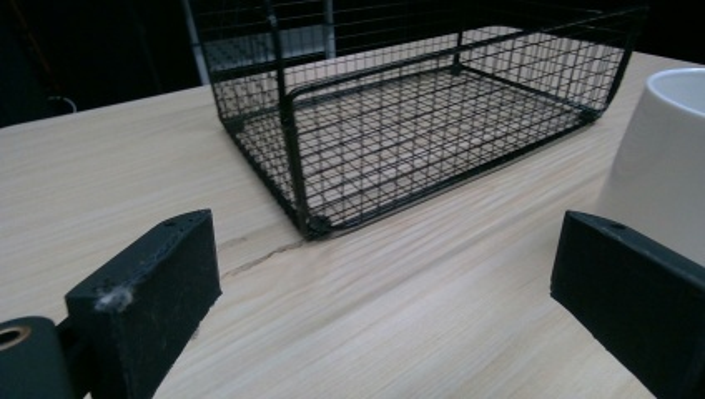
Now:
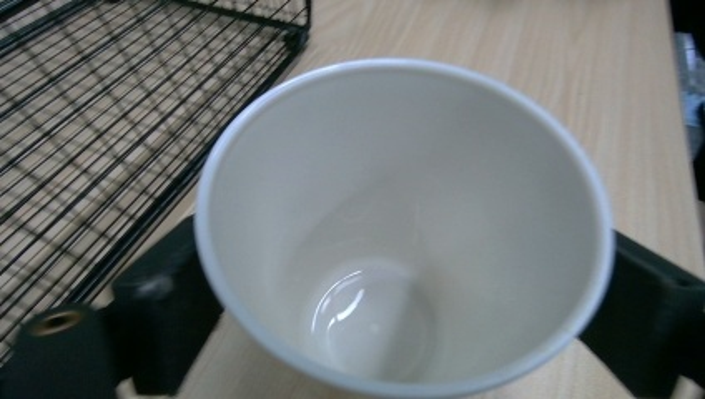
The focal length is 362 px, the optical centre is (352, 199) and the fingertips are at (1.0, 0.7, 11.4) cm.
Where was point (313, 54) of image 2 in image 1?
[598, 128]
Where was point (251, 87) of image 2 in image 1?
[535, 138]
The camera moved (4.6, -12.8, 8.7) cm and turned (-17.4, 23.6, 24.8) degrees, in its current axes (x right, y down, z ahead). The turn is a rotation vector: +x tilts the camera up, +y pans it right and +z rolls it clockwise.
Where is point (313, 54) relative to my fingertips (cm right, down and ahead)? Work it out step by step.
In image 1: (598, 128)
Lens distortion: small
Without the rotation = (598, 128) rotated by (17.4, -23.6, -24.8) degrees = (370, -42)
Shift in y = -42 - 54 = -96 px
Pixels from centre = -42 - 199 = -241 px
Depth = (focal length * move down - pixels from centre * move ahead) / shift = (362 * (-12.8) - (-241) * 8.7) / (-96) = (-4633.6 - (-2096.7)) / (-96) = -2536.9 / (-96) = 26.4 cm
Right of the camera = (x - centre x) * depth / focal length = (313 - 352) * 26.4 / 362 = -2.8 cm
Down from the camera = (y - centre y) * depth / focal length = (54 - 199) * 26.4 / 362 = -10.6 cm
From the fingertips = (right, down, depth) - fingertips = (-2.8, -10.6, 26.4) - (1.0, 0.7, 11.4) = (-3.8, -11.3, 15.0) cm
If I closed now, would that point be between the fingertips? no
